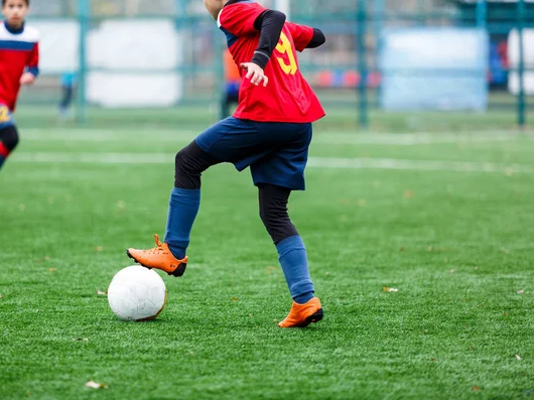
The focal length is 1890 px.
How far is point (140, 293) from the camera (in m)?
9.398
